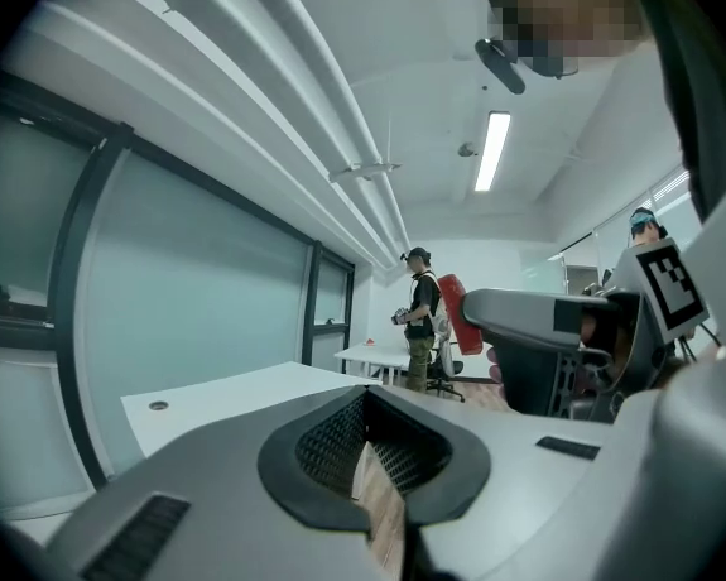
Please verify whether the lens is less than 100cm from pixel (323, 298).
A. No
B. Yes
A. No
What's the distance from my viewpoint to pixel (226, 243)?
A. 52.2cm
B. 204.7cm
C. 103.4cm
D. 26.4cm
C. 103.4cm
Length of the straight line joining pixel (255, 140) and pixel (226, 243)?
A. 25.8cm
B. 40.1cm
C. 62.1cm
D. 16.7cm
C. 62.1cm
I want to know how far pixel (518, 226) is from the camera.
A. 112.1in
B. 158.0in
A. 112.1in
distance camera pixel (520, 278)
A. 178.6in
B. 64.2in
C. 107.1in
C. 107.1in
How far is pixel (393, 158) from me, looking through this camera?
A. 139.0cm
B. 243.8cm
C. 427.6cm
B. 243.8cm
